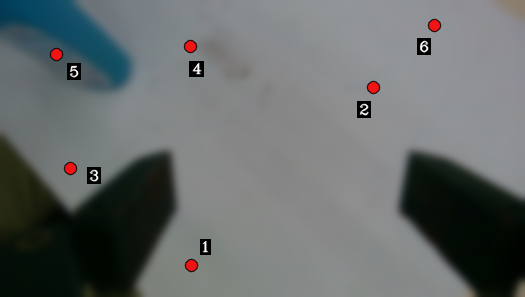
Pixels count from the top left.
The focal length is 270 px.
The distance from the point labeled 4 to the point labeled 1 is 11.4 in.
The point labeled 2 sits 14.1 in from the camera.
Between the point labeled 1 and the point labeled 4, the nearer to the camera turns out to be the point labeled 1.
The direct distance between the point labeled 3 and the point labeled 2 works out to 16.1 in.
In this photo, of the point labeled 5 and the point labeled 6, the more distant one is the point labeled 6.
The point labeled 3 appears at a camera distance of 13.6 in.
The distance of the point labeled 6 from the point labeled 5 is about 18.8 in.
